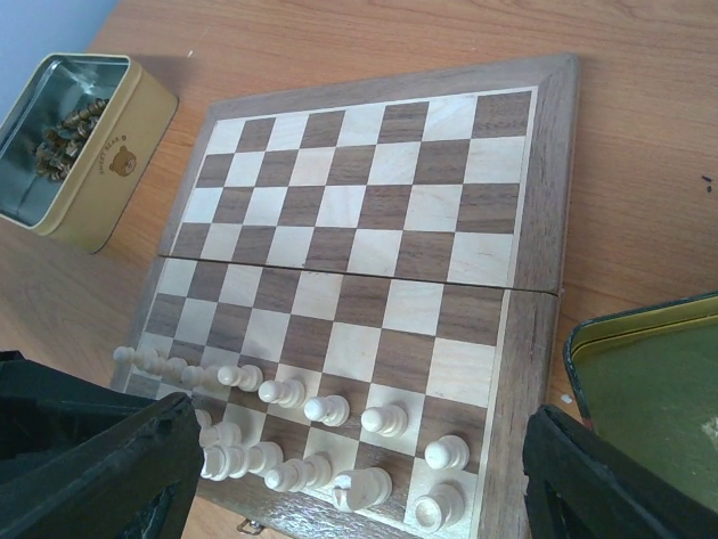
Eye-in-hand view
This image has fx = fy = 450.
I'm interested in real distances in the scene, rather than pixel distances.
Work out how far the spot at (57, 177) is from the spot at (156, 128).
Roughly 5.2 inches.
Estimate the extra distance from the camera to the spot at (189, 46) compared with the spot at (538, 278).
Roughly 10.1 inches.
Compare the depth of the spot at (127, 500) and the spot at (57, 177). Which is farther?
The spot at (57, 177).
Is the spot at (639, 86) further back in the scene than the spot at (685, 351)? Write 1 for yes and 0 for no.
1
